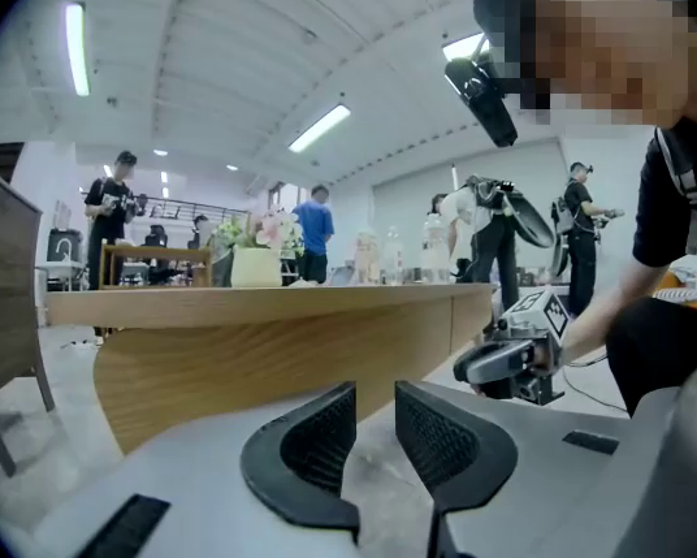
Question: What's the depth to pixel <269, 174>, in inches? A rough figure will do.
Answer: About 143 in from the camera.

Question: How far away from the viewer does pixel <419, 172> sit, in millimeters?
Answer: 3316 mm or so.

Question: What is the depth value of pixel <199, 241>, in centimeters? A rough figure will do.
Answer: Pixel <199, 241> sits about 303 cm away.

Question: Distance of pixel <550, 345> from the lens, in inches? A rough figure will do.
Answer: Looks like 6 in.

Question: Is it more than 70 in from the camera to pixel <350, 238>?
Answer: Yes

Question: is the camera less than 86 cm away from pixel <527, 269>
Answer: No

